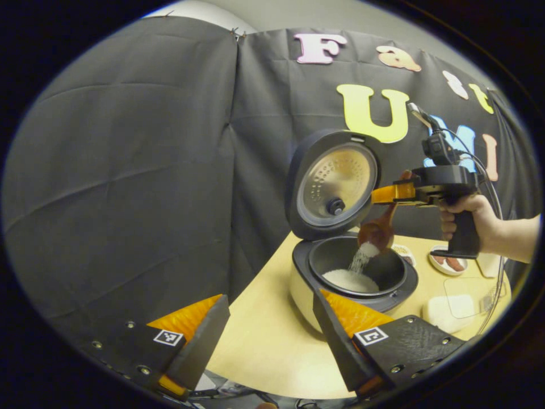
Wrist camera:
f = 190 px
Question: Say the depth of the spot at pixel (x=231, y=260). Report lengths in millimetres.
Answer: 1008 mm

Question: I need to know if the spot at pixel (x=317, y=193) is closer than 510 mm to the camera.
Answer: yes

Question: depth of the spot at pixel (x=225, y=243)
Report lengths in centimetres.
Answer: 90 cm

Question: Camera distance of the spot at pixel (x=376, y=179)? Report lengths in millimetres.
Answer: 397 mm

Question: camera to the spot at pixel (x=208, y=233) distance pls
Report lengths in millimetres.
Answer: 810 mm

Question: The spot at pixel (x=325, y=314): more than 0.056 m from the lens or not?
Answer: yes

